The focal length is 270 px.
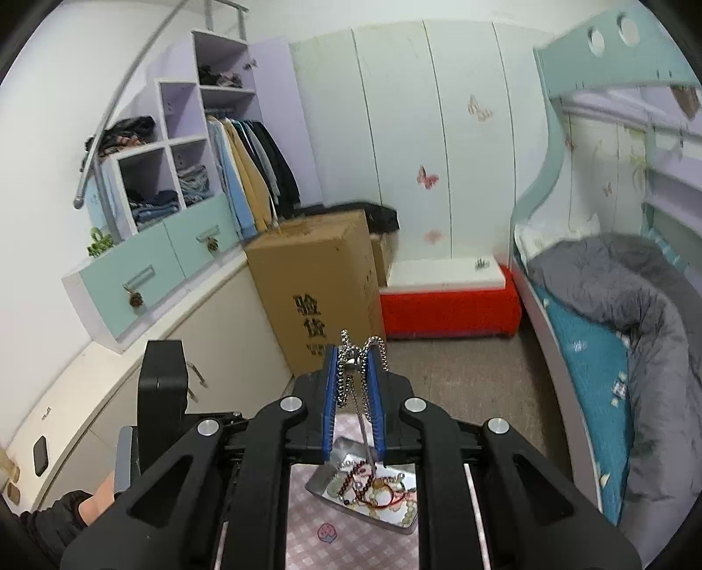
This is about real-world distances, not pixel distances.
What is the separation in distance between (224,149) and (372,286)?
0.922 metres

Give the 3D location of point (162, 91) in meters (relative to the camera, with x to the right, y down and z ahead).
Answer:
(-0.791, -0.817, 0.704)

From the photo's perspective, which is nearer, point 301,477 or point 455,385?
point 301,477

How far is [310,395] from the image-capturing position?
84 millimetres

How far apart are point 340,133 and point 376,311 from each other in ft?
3.278

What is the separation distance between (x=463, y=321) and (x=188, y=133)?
1670 mm

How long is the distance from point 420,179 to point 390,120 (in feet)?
1.217

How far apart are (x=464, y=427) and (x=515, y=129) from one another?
1.604m

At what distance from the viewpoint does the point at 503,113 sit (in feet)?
3.488

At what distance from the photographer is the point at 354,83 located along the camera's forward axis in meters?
1.187

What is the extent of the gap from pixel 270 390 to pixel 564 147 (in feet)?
6.764

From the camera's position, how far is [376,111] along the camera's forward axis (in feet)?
4.112

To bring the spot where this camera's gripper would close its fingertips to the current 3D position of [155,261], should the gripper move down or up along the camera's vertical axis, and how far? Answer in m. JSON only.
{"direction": "up", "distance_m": 0.117}

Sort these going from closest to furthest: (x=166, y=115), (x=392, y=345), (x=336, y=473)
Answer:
(x=336, y=473)
(x=166, y=115)
(x=392, y=345)

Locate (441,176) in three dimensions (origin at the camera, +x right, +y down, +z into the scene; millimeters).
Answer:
(502, -605, 1357)

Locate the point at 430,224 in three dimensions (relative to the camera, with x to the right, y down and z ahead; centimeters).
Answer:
(46.9, -35.8, 151.4)

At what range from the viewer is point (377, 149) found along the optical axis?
4.489 feet

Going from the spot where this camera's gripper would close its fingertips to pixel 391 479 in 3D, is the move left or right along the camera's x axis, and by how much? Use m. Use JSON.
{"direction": "right", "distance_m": 0.056}

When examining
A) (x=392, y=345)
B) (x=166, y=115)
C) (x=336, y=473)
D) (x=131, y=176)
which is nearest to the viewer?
(x=336, y=473)

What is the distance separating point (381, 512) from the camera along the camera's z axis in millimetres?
267

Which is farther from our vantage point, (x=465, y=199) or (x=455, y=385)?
(x=465, y=199)

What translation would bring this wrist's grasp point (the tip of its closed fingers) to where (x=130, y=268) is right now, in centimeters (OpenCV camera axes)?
(-69.8, -9.2, 52.0)

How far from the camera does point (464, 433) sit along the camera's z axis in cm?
6.7

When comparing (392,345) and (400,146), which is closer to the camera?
(400,146)

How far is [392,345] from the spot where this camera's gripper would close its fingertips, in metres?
1.503

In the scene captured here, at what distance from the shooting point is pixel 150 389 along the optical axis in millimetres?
104

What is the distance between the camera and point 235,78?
108.9 centimetres
